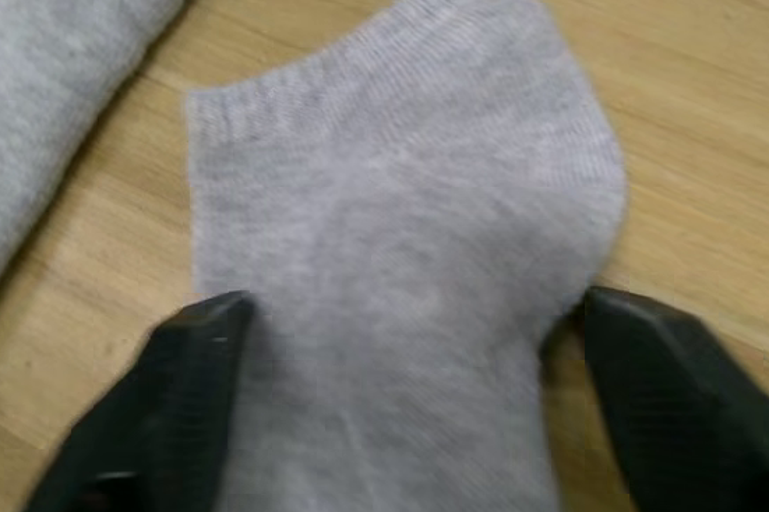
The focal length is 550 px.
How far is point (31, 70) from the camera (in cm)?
12.3
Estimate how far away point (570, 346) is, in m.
0.101
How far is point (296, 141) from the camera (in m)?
0.116
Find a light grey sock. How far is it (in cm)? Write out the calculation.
Position in the image: (409, 191)
Edges: (196, 279), (591, 279)
Apparent span = 591 - 196 = 395 px
Physical span: about 7.7 cm
Depth = focal length * physical span / apparent span = 550 * 7.7 / 395 = 10.7 cm
